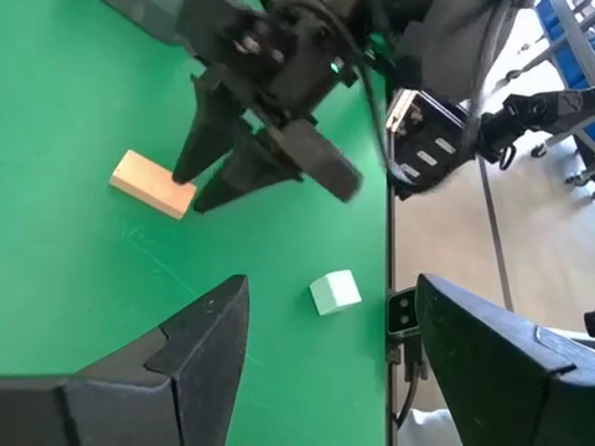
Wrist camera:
Question: how far away is pixel (122, 31) from the camera in this shot
Report lengths in meters. Format: JSON
Answer: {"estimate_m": 0.38}

Question: How far apart, point to point, are pixel (523, 124) and pixel (284, 423) (meters)? Format: JSON
Answer: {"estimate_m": 0.65}

Question: Looking from the camera, how much further away is pixel (444, 264) than pixel (284, 423) (meters)? Format: JSON
Answer: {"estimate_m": 1.55}

Question: Compute the depth of pixel (523, 124) in camera coordinates. Report lengths in meters. Format: JSON
Answer: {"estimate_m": 0.69}

Question: If you stretched a string from pixel (538, 36) straight to pixel (444, 264), how long would it be (meters)? Format: JSON
Answer: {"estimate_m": 2.72}

Question: How far does the camera sit from pixel (527, 190) (meters)? Format: JSON
Answer: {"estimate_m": 2.77}

Question: Please estimate how far pixel (122, 31) lies from pixel (547, 68). Report lengths in meters. Format: JSON
Answer: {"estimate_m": 3.80}

